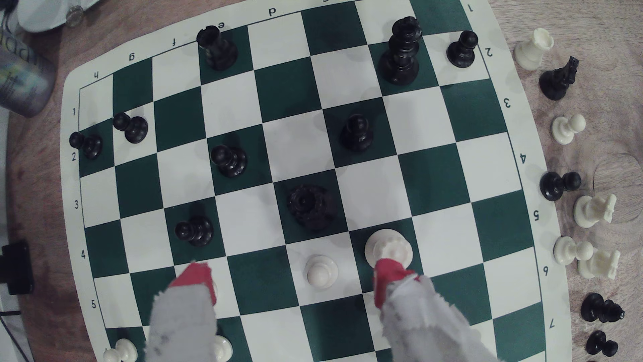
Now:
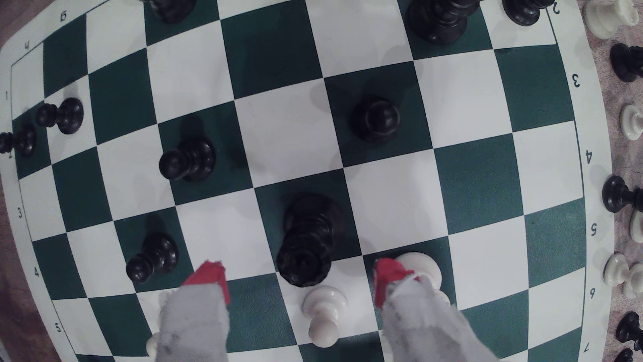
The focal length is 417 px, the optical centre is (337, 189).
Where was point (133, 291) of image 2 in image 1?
[171, 264]
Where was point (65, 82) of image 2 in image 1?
[133, 106]
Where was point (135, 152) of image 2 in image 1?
[187, 157]
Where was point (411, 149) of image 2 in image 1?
[382, 155]
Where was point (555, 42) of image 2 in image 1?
[488, 77]
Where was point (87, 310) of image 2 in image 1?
[126, 284]
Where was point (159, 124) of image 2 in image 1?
[207, 138]
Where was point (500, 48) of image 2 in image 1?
[445, 85]
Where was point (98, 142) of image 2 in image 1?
[159, 150]
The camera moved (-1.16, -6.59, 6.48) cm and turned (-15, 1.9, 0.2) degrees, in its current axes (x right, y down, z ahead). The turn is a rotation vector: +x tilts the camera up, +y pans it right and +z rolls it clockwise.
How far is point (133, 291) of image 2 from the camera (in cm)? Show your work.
Match in image 1: (171, 264)
Lens distortion: too large to triangulate
Depth ≈ 17.6 cm
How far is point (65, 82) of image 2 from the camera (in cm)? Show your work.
Match in image 1: (133, 106)
Lens distortion: too large to triangulate
Depth ≈ 16.0 cm
